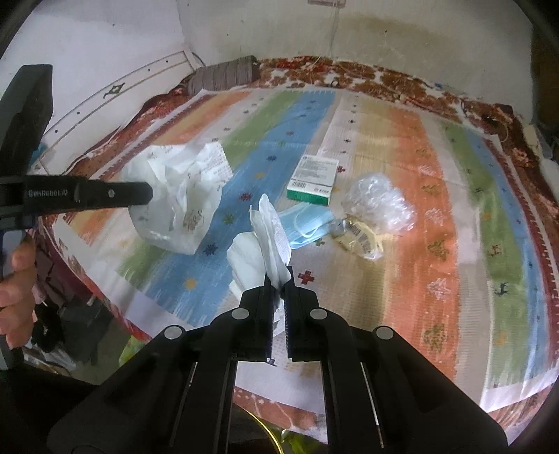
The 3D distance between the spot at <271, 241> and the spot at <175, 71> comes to 1444 millimetres.
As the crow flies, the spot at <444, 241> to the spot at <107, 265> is 582 millimetres.
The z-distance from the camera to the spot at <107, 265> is 297 millimetres.
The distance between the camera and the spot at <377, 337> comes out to 62 millimetres.
